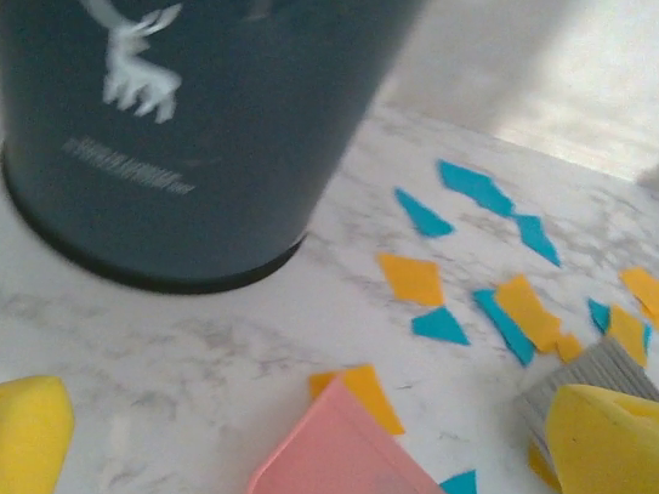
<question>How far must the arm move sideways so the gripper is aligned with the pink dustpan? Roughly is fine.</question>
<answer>16 mm to the right</answer>
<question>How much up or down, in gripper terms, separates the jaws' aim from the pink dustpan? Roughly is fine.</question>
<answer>182 mm down</answer>
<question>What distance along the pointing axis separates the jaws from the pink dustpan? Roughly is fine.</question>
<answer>~106 mm</answer>
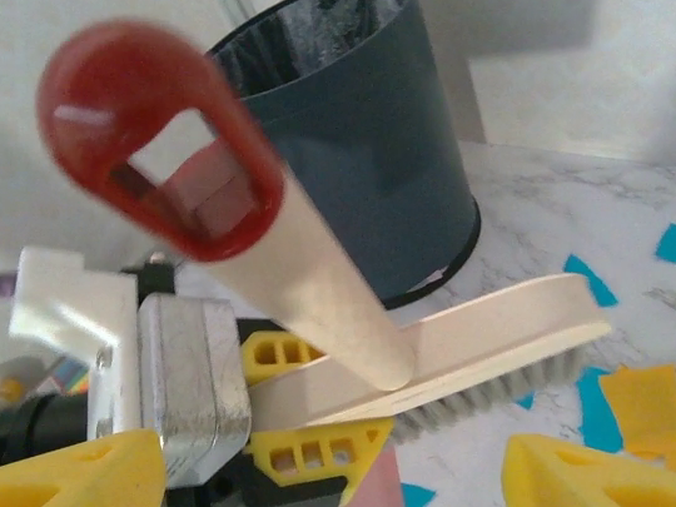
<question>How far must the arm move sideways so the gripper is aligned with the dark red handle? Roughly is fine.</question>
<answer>29 mm to the left</answer>
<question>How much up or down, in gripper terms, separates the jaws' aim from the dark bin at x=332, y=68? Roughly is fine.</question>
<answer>54 mm up</answer>
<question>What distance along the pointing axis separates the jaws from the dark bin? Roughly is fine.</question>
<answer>~309 mm</answer>
